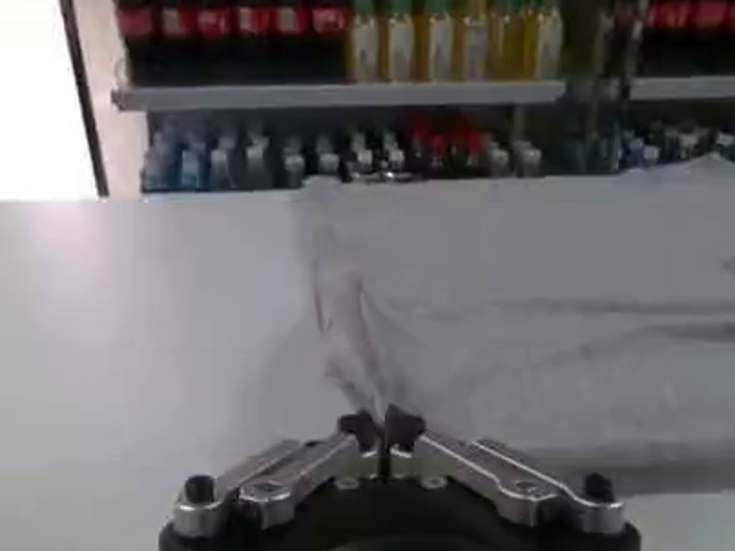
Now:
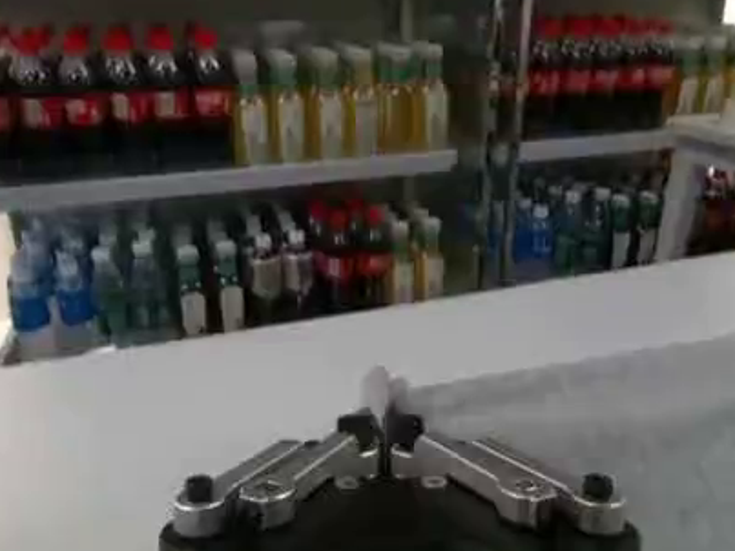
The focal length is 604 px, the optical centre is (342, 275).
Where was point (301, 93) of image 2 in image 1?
[413, 15]
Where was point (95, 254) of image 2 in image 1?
[215, 155]
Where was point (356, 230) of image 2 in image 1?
[455, 155]
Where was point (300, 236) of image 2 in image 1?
[400, 155]
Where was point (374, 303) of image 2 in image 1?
hidden
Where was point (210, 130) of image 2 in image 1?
[324, 46]
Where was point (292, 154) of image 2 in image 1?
[400, 74]
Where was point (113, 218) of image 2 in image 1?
[234, 125]
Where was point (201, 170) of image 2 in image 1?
[313, 84]
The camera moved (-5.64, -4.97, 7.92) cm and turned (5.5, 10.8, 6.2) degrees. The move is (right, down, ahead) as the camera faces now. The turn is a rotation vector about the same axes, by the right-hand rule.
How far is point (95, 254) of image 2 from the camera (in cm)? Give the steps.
Same point in image 1: (215, 155)
Lens distortion: small
Corrected for the turn = (215, 155) rotated by (-5.5, -10.8, -6.2) degrees = (83, 230)
Shift in y = 230 - 254 = -24 px
Pixels from centre = 230 - 275 = -45 px
Depth = (focal length · move down - pixels from centre · move ahead) / shift = (604 · (-4.97) - (-45) · 7.92) / (-24) = (-3001.88 - (-356.4)) / (-24) = -2645.48 / (-24) = 110.2 cm
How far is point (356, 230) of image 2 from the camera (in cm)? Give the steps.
Same point in image 1: (455, 155)
Lens distortion: small
Corrected for the turn = (455, 155) rotated by (-5.5, -10.8, -6.2) degrees = (329, 211)
Shift in x = 329 - 356 = -27 px
Pixels from centre = 329 - 342 = -13 px
Depth = (focal length · move right - pixels from centre · move ahead) / shift = (604 · (-5.64) - (-13) · 7.92) / (-27) = (-3406.56 - (-102.96)) / (-27) = -3303.6 / (-27) = 122.4 cm
